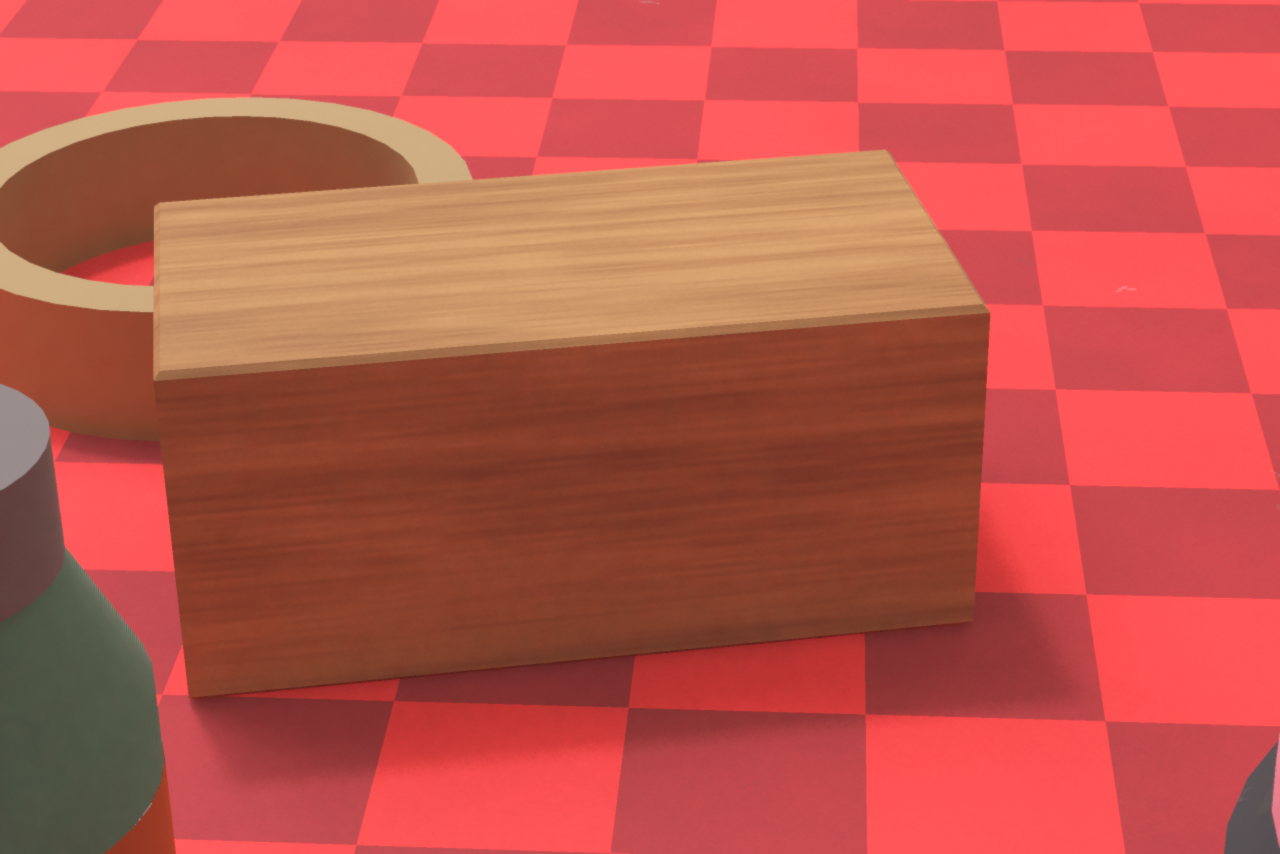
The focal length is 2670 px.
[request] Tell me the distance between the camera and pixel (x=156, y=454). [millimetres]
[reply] I'd estimate 441 millimeters.
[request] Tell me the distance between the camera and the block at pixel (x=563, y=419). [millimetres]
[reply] I'd estimate 365 millimeters.
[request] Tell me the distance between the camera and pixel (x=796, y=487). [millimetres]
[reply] I'd estimate 376 millimeters.
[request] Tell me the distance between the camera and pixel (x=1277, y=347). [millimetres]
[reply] I'd estimate 471 millimeters.
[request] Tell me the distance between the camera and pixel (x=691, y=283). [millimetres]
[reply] I'd estimate 375 millimeters.
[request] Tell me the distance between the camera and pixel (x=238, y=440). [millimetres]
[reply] I'd estimate 359 millimeters.
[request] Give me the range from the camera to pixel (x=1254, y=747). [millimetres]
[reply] Roughly 364 millimeters.
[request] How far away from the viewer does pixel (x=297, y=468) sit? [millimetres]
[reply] It's about 362 millimeters away.
